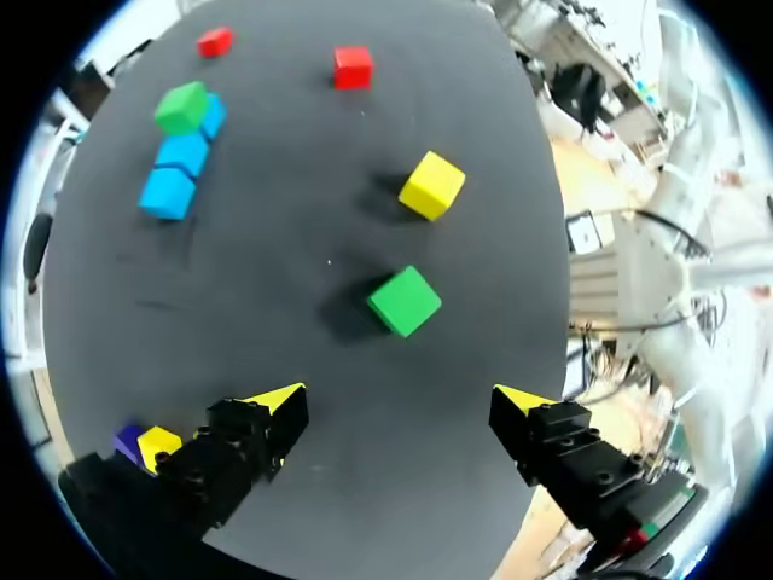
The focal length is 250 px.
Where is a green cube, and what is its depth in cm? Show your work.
Position in the image: (406, 301)
Endpoints: (384, 320), (426, 283)
Size in the image = sqrt((426 - 384)^2 + (320 - 283)^2) = 56 px
Physical size: about 3.2 cm
Distance = focal length * physical size / size in the image = 250 * 3.2 / 56 = 14.3 cm
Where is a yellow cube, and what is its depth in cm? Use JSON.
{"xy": [430, 190], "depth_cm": 14.6}
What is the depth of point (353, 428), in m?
0.157
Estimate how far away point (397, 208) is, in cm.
17.2
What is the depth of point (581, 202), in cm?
124.4
